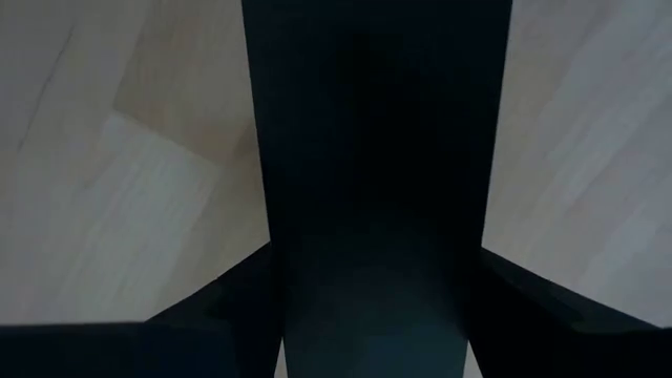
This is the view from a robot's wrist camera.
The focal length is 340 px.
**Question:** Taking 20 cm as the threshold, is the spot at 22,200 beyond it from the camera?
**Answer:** no

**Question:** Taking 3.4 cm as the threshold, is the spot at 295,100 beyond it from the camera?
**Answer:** yes

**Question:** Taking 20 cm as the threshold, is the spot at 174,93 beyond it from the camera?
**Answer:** no

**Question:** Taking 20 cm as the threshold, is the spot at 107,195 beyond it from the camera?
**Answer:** no

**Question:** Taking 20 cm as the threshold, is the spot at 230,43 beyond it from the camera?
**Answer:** no

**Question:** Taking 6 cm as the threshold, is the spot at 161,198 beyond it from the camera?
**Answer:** yes

